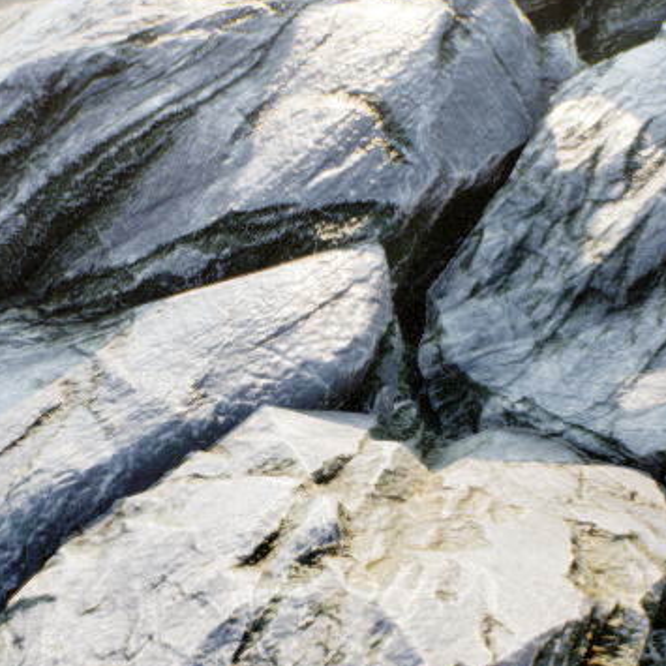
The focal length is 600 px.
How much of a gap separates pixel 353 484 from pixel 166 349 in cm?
299

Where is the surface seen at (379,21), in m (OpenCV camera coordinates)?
(0.55, -4.40, 9.54)

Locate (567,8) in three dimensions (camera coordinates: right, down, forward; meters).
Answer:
(4.39, -6.22, 13.68)

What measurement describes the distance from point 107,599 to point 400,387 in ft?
13.3

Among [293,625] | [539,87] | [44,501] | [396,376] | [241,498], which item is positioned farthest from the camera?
[539,87]

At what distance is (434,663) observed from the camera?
92.9 inches

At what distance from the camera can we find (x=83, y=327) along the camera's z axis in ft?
25.7

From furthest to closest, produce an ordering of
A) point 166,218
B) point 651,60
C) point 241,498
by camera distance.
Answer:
point 651,60 > point 166,218 > point 241,498

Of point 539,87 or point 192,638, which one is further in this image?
point 539,87

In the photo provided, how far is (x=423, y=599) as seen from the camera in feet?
9.06

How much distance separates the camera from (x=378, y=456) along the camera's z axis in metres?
4.56

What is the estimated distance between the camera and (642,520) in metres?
4.69

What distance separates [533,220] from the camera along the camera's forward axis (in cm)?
817

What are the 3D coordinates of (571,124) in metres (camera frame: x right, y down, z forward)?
(2.99, -2.64, 8.94)

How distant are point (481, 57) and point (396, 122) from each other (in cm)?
198

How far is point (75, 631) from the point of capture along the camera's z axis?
3.42 m

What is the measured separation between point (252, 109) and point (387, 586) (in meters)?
7.91

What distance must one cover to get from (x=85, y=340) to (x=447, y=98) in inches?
213

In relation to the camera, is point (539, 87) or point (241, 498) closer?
point (241, 498)

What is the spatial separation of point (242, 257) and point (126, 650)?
5279 mm

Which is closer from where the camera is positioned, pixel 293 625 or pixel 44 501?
pixel 293 625

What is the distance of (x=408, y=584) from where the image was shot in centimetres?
290

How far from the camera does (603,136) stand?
8.36 meters
